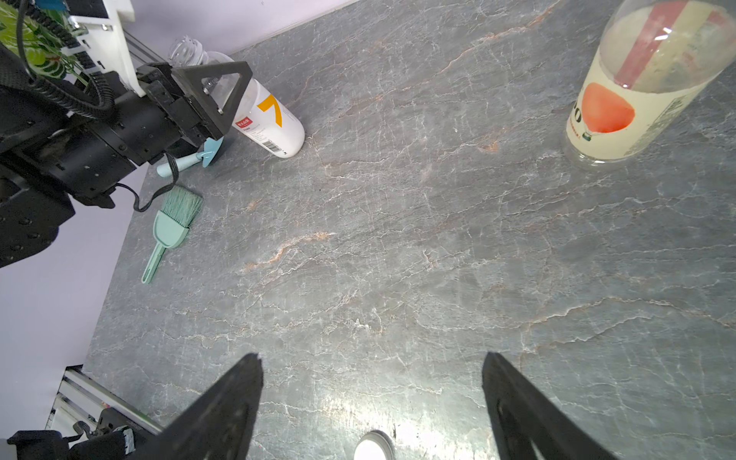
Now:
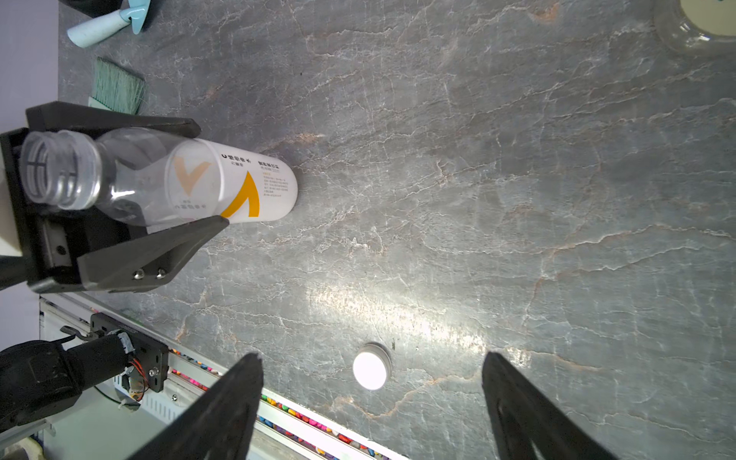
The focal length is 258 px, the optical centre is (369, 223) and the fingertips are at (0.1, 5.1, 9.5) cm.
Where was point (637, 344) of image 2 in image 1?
[627, 420]
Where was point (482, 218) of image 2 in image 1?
[464, 297]
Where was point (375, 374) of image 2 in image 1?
out of view
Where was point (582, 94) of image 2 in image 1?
[525, 198]
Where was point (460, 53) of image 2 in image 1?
[434, 173]
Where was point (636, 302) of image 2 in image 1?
[613, 373]
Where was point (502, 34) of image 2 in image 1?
[461, 160]
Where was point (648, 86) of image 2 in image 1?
[571, 191]
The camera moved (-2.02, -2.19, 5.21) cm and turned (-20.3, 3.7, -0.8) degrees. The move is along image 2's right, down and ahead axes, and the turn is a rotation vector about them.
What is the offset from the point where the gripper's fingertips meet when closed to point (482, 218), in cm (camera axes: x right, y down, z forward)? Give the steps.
Same point in image 1: (464, 297)
Lens distortion: small
With the camera's turn undone = (464, 297) rotated by (20.3, -3.7, 0.8) degrees = (442, 204)
Parallax in x = 442 − 482 = -40 px
Pixels from centre = 442 − 369 = 73 px
Depth = (focal length × move right − pixels from centre × move ahead) / parallax = (258 × (-2.02) − 73 × 5.21) / (-40) = (-521.16 − 380.33) / (-40) = -901.49 / (-40) = 22.5 cm
Right of the camera = (x − centre x) × depth / focal length = (482 − 369) × 22.5 / 258 = 9.9 cm
Down from the camera = (y − centre y) × depth / focal length = (218 − 223) × 22.5 / 258 = -0.4 cm
From the fingertips = (right, down, depth) − fingertips = (9.9, -0.4, 22.5) − (0.1, 5.1, 9.5) = (9.8, -5.5, 13.0) cm
Between the fingers? no
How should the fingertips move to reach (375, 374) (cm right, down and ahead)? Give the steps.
Same point in image 1: out of view, so can't triangulate
Depth by eye ≈ 26.3 cm
Right of the camera ≈ 0.6 cm
Down from the camera ≈ 14.3 cm
From the fingertips = (right, down, depth) − fingertips = (0.6, 14.3, 26.3) − (0.1, 5.1, 9.5) = (0.5, 9.2, 16.8) cm
Between the fingers? no
